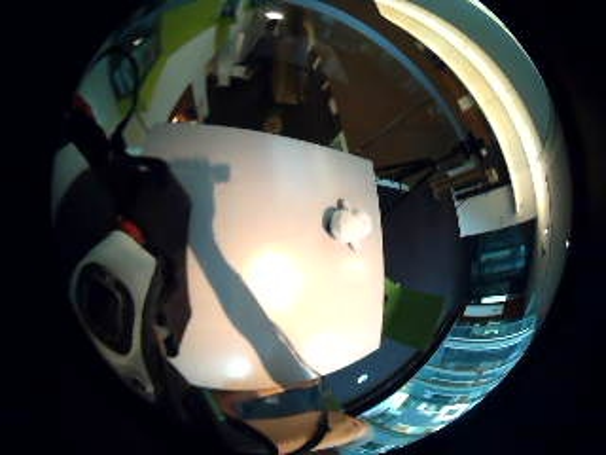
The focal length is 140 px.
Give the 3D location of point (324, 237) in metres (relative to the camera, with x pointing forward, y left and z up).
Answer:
(0.401, -0.049, -0.053)

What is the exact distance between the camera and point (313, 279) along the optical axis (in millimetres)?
363

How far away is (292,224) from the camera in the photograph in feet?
1.230

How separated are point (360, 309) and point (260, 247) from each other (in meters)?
0.375

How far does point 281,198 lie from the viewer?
0.377 metres

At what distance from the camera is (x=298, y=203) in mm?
392

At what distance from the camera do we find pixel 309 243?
381 millimetres

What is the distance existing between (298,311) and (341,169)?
0.461 metres

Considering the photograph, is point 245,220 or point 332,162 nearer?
point 245,220

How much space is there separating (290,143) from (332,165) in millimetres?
157

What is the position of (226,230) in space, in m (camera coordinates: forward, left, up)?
(0.309, 0.192, -0.027)

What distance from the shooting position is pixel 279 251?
1.139 ft

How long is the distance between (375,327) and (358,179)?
56.0cm

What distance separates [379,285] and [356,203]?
305 mm

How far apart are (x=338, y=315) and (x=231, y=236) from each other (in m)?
0.369

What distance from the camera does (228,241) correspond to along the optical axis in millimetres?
305

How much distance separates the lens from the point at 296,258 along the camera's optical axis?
359 millimetres

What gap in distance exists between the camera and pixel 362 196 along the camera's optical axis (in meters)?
0.490

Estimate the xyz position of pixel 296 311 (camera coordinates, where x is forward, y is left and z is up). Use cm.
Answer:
(32.9, 2.9, -24.0)
